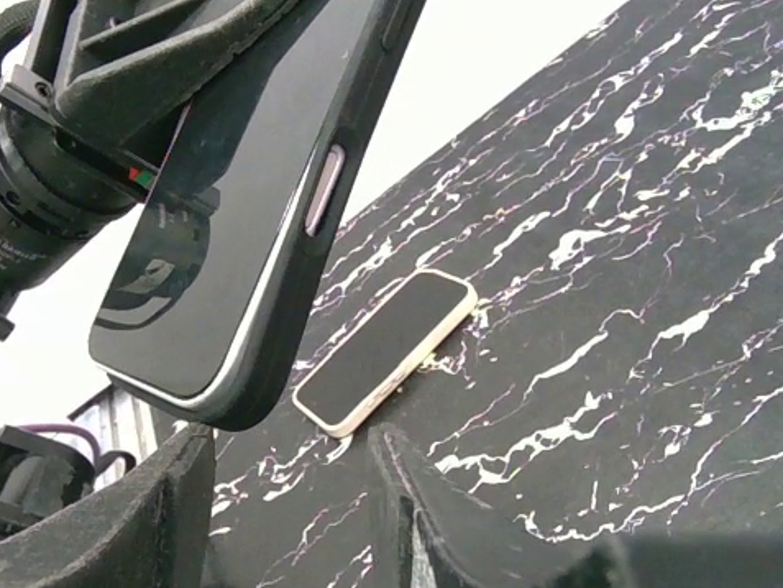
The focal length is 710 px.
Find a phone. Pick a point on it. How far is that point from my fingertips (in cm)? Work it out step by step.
Where the fingertips would meet: pixel (287, 438), depth ≈ 14.9 cm
Phone: pixel (407, 326), depth ≈ 54.0 cm
Ahead = object depth − fingertip depth = 54.0 − 14.9 = 39.1 cm
Right of the fingertips ≈ 7.1 cm
Down from the fingertips ≈ -3.9 cm
Total distance = √(ahead² + right² + down²) = √(39.1² + 7.1² + (-3.9)²) = 39.9 cm
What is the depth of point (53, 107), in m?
0.200
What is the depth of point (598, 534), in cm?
34.6
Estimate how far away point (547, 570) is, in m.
0.070
